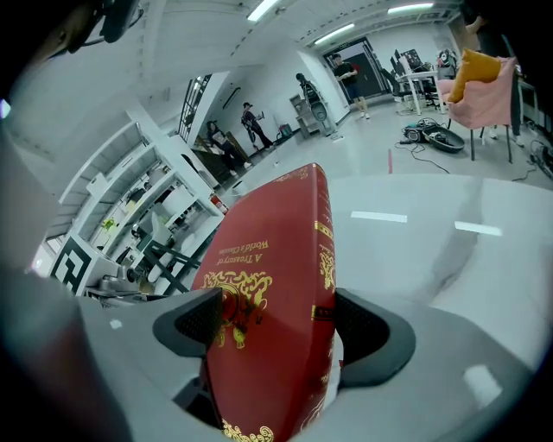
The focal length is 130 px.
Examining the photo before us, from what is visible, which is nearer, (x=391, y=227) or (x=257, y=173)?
(x=391, y=227)

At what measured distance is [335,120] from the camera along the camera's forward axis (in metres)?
2.903

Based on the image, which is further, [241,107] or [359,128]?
[241,107]

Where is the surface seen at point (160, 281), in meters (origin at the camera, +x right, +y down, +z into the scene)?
(-1.610, 0.789, 1.383)

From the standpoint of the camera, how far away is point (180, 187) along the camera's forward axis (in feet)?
4.524

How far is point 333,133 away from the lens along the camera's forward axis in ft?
8.105

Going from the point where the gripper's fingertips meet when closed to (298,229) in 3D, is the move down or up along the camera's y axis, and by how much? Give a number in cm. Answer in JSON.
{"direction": "up", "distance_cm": 5.0}

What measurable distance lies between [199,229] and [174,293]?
40.22 inches

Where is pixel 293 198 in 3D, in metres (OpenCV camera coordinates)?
(0.015, -0.023, 0.115)

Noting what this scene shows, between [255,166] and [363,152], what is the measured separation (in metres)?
2.011

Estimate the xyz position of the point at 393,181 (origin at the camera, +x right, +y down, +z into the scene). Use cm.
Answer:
(25.7, -9.5, 22.3)

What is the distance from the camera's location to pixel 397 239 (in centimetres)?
15.4

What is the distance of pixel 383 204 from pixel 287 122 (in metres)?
4.707

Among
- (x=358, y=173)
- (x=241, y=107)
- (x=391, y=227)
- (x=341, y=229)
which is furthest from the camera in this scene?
(x=241, y=107)

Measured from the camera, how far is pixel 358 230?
206 mm

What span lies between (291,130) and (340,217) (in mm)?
4699

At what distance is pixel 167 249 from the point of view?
89.5 centimetres

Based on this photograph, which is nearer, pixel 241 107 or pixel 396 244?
pixel 396 244

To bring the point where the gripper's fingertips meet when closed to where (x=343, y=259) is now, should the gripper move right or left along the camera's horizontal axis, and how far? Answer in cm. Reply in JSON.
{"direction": "right", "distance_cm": 11.2}

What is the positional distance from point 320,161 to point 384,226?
181.0 cm

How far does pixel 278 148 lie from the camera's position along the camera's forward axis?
2.927m

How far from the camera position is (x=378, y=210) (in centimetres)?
20.6

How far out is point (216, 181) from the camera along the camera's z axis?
3799 mm

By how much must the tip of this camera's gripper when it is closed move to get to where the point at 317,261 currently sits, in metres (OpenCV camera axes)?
(0.032, -0.031, -0.029)

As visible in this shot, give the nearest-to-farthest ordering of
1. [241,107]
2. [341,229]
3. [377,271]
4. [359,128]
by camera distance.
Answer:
[377,271] → [341,229] → [359,128] → [241,107]

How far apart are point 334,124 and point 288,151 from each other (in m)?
1.473

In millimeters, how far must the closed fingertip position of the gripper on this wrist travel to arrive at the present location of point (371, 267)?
149
